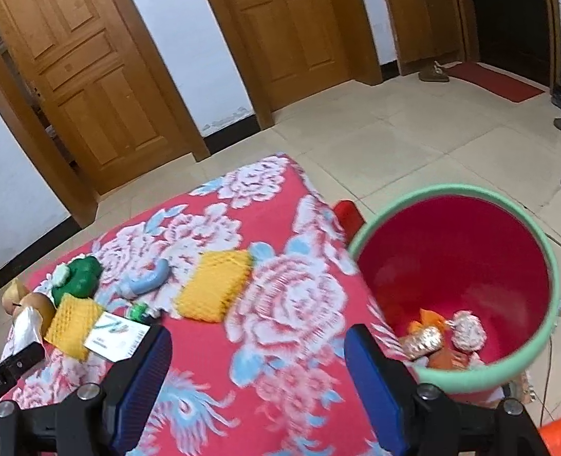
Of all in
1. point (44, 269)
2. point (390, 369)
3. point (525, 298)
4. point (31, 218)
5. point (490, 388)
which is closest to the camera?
point (390, 369)

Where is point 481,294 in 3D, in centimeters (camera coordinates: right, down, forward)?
(30.8, 9.5, 40.3)

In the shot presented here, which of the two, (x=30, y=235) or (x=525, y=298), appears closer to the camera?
(x=525, y=298)

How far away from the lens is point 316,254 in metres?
0.314

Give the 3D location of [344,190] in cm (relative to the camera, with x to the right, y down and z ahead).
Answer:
(26.5, -15.2, 127.3)

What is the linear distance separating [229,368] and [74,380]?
20.1 cm

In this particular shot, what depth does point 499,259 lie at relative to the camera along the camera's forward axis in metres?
0.338

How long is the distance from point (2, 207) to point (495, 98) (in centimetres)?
321.7

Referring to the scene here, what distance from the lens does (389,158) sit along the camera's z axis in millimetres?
1349

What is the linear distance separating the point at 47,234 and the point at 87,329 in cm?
193.4

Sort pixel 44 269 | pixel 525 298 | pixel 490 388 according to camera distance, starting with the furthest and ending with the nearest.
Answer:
pixel 44 269, pixel 525 298, pixel 490 388

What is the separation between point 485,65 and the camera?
6.407 feet

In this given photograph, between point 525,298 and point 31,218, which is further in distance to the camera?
point 31,218

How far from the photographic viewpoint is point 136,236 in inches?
17.59

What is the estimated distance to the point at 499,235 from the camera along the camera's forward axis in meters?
0.321

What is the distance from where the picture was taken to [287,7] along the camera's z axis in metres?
1.742

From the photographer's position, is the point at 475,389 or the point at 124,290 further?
the point at 124,290

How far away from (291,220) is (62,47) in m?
2.021

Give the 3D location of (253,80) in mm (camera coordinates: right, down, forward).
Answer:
(-149, -891, 1754)

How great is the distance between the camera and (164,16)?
1.340m

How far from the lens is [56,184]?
1577 millimetres

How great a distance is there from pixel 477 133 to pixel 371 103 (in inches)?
28.27

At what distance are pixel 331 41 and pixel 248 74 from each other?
30.16 inches
